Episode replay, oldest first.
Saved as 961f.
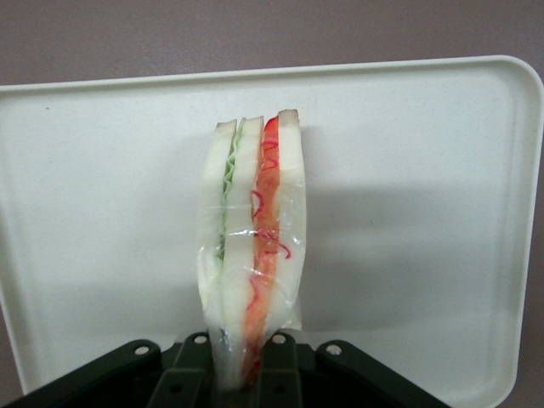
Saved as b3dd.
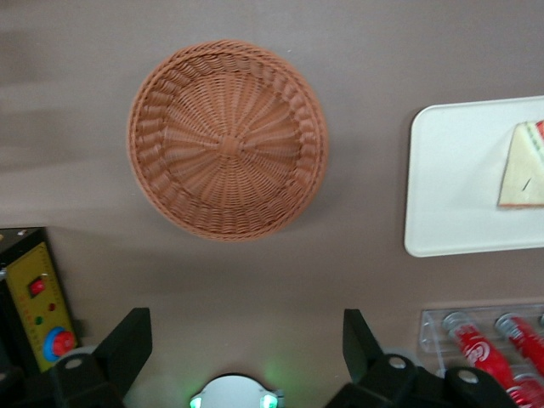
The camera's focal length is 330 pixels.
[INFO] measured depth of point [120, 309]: 64.8 centimeters
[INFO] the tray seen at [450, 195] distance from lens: 56.5 centimeters
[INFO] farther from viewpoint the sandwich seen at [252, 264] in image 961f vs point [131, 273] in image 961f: point [131, 273] in image 961f
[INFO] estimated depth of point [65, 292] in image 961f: 24.6 centimeters
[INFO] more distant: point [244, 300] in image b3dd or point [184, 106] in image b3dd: point [244, 300] in image b3dd
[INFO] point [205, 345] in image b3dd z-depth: 68.1 centimeters
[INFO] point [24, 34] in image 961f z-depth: 21.1 centimeters
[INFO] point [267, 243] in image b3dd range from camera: 59.8 centimeters
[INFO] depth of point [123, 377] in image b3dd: 12.2 centimeters
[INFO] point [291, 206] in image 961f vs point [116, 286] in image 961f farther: point [116, 286] in image 961f
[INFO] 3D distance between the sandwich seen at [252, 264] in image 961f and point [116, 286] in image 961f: 16.3 centimeters
